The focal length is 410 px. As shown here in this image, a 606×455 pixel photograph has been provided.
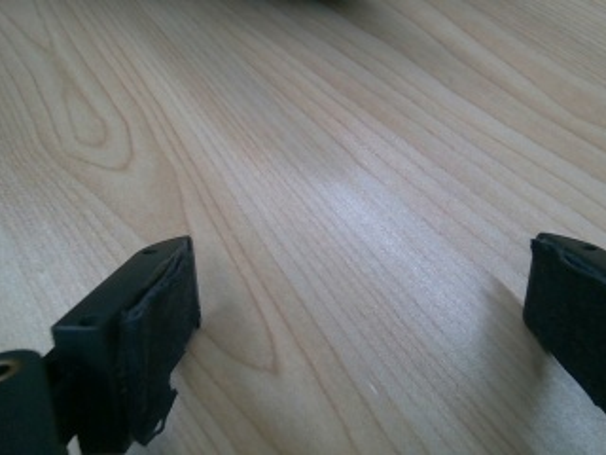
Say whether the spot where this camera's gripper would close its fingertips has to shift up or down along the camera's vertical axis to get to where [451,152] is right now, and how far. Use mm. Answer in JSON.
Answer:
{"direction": "up", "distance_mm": 30}

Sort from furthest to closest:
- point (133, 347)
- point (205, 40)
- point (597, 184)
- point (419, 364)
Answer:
point (205, 40) → point (597, 184) → point (419, 364) → point (133, 347)

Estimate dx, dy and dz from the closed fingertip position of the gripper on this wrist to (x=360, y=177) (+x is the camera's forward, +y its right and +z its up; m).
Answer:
(0.010, 0.002, 0.021)

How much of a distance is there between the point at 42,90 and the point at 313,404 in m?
0.136

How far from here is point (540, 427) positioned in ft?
0.287

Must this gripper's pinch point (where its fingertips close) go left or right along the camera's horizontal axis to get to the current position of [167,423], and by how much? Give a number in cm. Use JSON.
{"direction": "left", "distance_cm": 4.5}

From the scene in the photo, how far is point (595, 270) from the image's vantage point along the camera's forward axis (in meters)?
0.068

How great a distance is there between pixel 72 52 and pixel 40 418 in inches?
5.73

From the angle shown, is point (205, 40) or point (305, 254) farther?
point (205, 40)

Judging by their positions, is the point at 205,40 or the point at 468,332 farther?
the point at 205,40

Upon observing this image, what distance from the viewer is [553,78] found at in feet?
0.455

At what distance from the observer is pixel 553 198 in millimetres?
116

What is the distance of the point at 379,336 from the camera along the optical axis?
3.89 inches

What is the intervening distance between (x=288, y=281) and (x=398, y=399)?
0.126 ft

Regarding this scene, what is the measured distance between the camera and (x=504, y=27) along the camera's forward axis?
153 mm

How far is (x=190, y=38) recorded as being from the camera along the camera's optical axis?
156 millimetres

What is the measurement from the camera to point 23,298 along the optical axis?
108 millimetres

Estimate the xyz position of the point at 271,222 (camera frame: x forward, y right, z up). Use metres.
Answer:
(0.115, -0.008, 0.001)

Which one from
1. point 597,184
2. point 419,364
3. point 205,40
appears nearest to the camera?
point 419,364

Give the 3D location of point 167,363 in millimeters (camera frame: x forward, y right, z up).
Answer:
(73, -23, -24)

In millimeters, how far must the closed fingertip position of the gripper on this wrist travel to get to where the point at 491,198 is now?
43

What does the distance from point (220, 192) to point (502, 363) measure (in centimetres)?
8.7

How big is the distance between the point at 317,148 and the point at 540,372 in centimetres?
8.5

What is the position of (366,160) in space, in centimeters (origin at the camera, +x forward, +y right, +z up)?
(12.5, 2.0, 2.0)

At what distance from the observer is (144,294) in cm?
6.7
